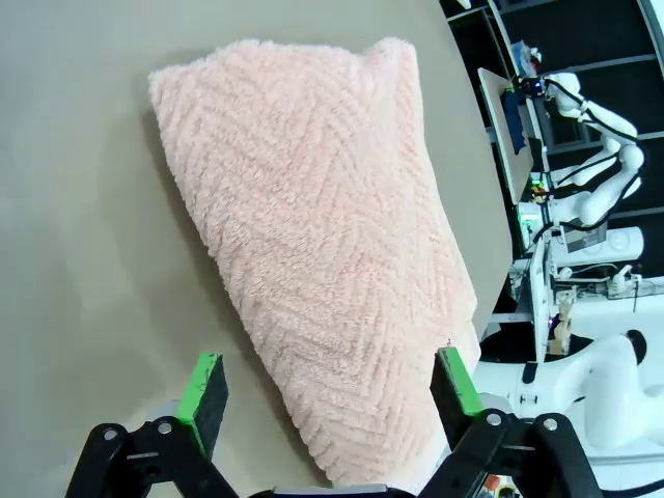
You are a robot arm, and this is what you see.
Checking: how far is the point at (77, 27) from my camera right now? 0.124 m.
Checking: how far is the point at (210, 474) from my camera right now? 0.077 m.
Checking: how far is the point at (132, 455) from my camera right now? 0.084 m.
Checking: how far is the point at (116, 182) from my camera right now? 0.142 m.
